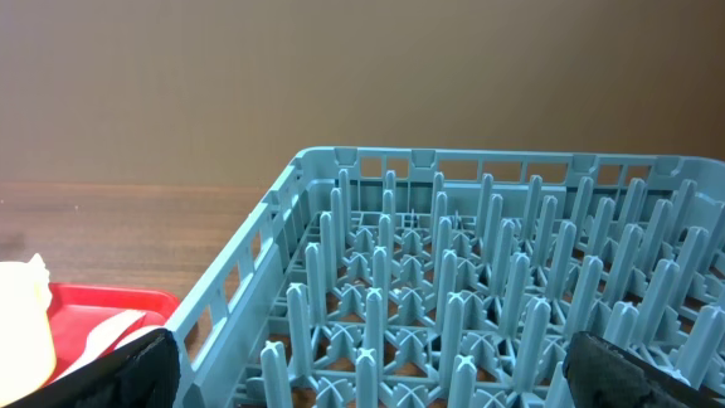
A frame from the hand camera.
> Report the point-to-point distance between point (54, 185) and point (58, 299).
(A) 9.1 inches (B) 14.7 inches (C) 5.6 inches
B
> Depth-wise, point (54, 185) or point (582, 135): which comes first?
(A) point (54, 185) (B) point (582, 135)
B
> In this image, which is closer: point (473, 66) or point (389, 214)?
(A) point (389, 214) (B) point (473, 66)
A
> Does the gap between the lens and point (103, 232) exceed 30 inches?
(A) Yes (B) No
B
> Could you check which is nearer to the camera, point (409, 174) or point (58, 299)?
(A) point (409, 174) (B) point (58, 299)
B
> Checking: how far is point (582, 135) from point (389, 214)?
(A) 6.4 inches (B) 3.2 inches (C) 12.7 inches (D) 1.6 inches
C
